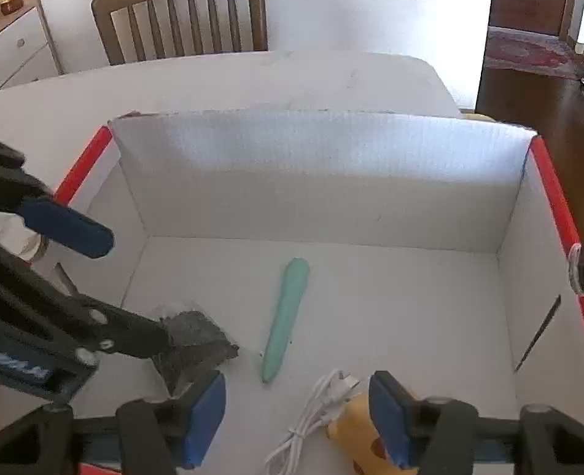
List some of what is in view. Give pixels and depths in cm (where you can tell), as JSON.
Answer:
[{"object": "cable", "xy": [296, 437]}, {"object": "box", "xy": [309, 173], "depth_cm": 29.8}, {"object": "bag", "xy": [198, 340], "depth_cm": 26.7}]

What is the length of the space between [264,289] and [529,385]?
0.184 m

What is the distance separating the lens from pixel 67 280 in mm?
246

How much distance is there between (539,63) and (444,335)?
259.3 centimetres

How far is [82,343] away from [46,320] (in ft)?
0.063

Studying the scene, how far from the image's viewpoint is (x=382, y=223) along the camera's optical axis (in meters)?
0.318

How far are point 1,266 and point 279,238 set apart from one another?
0.237 meters

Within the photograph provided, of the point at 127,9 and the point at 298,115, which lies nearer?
the point at 298,115

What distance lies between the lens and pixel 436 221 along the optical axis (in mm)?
309

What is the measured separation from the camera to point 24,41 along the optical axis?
1073 millimetres

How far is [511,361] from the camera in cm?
25.9

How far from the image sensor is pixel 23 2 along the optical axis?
1079 millimetres

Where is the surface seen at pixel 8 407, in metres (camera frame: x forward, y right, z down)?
(0.187, -0.144, 0.083)

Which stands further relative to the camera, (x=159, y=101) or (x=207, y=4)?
(x=207, y=4)

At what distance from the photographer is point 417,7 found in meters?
1.115

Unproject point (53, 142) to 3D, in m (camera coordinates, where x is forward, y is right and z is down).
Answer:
(0.497, -0.290, -0.120)

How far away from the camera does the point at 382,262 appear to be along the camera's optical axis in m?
0.323

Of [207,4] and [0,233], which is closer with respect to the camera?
[0,233]
